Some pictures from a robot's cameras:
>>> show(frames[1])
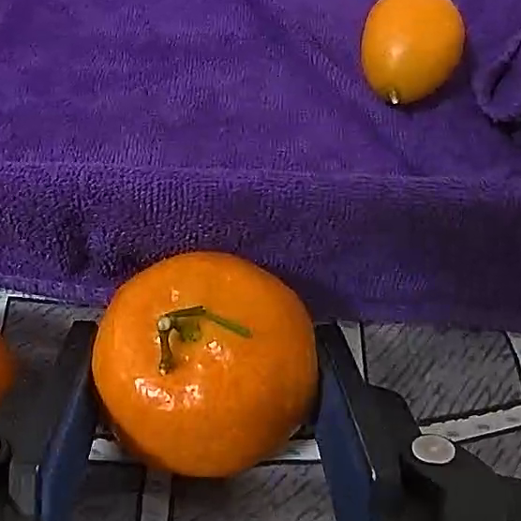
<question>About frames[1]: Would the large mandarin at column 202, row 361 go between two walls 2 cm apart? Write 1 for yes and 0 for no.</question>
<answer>0</answer>
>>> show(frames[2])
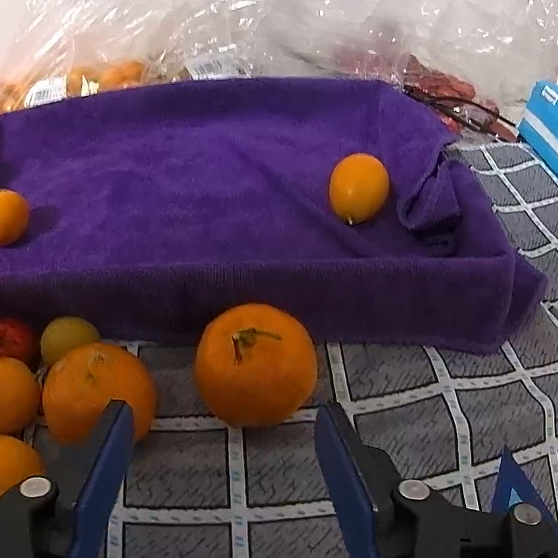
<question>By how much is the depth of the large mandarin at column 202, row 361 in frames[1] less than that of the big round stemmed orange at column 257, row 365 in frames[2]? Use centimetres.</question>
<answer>3.4 cm</answer>
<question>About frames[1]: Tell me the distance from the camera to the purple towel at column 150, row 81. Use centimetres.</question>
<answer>18.0 cm</answer>
